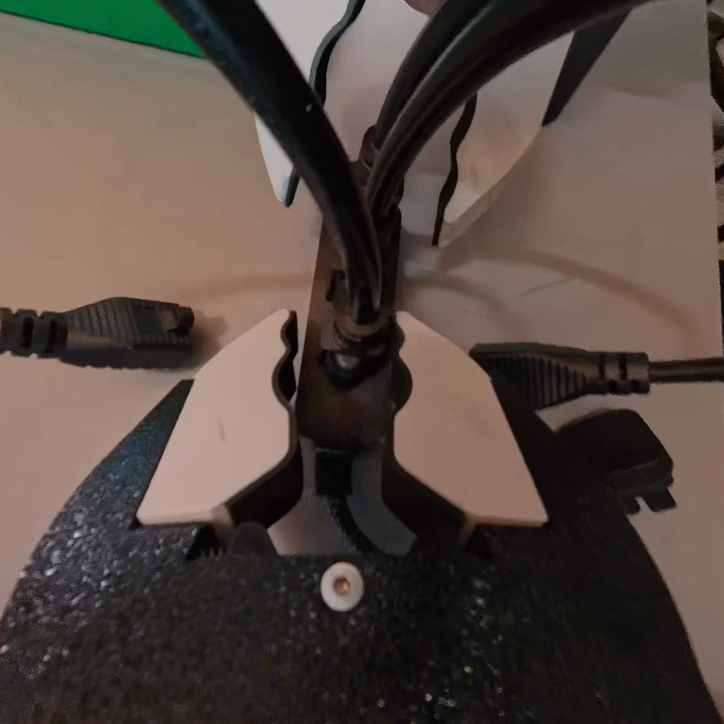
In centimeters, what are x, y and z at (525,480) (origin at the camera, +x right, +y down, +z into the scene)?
(3.1, 2.2, 7.1)

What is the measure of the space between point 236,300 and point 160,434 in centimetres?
11.7

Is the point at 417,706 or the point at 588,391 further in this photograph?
the point at 588,391

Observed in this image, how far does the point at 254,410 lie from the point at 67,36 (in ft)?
0.963

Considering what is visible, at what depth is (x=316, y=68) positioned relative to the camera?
10.4 centimetres

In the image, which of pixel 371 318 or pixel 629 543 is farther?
pixel 371 318

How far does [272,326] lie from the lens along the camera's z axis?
0.369 feet

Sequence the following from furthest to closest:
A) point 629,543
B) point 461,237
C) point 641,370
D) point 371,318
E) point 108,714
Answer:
point 461,237, point 641,370, point 371,318, point 629,543, point 108,714

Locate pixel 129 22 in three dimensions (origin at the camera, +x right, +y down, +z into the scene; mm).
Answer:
(-138, -201, 192)

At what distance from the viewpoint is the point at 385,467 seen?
7.9 cm

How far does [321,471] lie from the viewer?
0.146 metres

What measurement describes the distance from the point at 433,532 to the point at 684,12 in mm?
387

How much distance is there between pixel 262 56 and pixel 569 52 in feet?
0.327

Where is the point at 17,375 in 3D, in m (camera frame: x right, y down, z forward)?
(-0.167, 0.006, 0.163)

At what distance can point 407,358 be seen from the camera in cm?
10.1

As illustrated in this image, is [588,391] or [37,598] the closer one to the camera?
[37,598]

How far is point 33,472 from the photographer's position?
0.510 feet

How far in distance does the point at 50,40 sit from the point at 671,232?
1.286 feet

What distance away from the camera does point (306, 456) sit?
16.5 cm

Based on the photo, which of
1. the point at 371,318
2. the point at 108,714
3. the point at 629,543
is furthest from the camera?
the point at 371,318

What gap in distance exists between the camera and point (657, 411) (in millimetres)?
186

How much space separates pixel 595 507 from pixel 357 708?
0.167ft

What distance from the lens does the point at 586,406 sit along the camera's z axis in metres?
0.183
